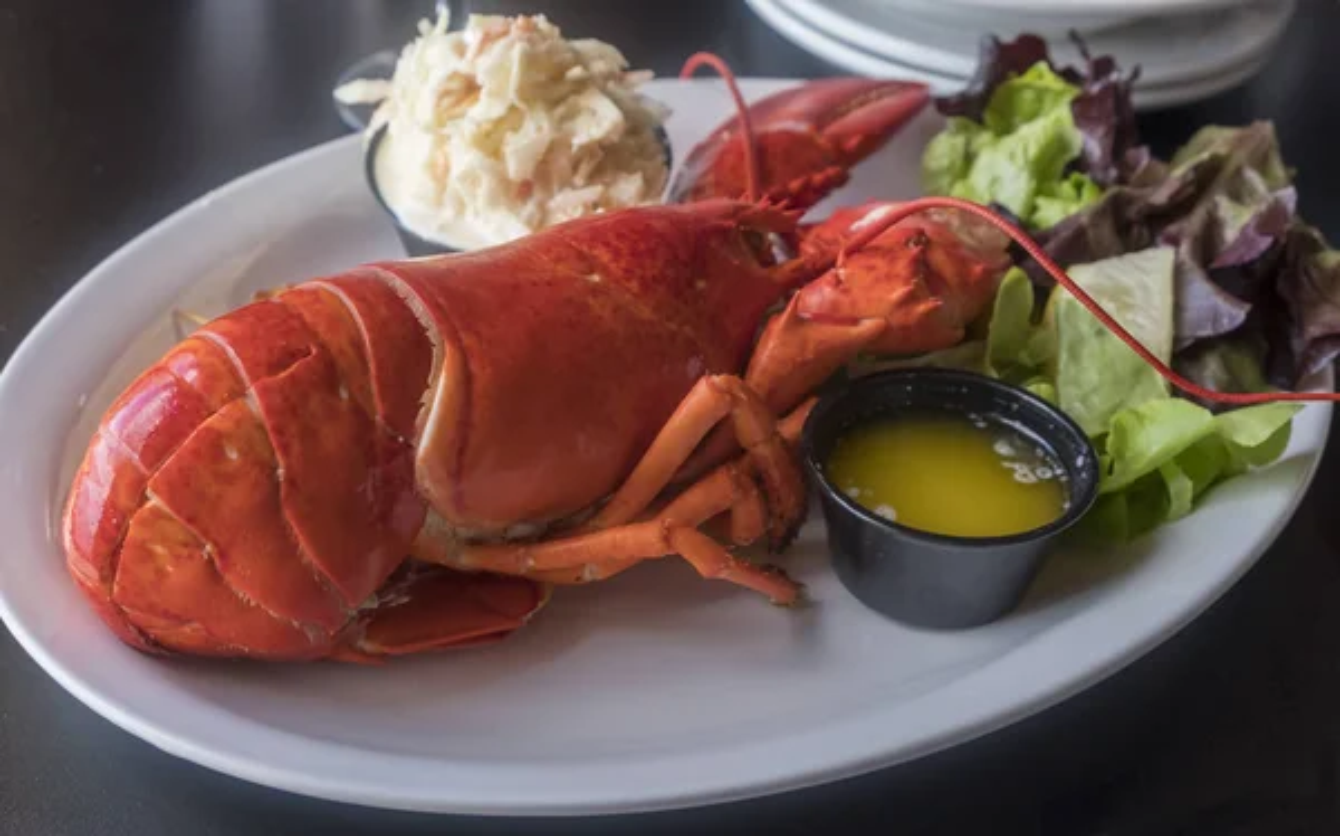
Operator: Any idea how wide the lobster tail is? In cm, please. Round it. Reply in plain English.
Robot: The lobster tail has a width of 6 centimeters.
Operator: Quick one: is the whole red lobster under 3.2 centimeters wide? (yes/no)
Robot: No
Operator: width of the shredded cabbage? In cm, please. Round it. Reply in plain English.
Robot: The shredded cabbage has a width of 8 centimeters.
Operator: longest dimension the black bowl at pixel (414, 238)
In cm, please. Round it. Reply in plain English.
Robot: A ruler laid along the black bowl at pixel (414, 238) would read about 8 centimeters.
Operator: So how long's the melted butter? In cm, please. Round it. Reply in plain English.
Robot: Based on the photo, the length of the melted butter is estimated at 5 centimeters.
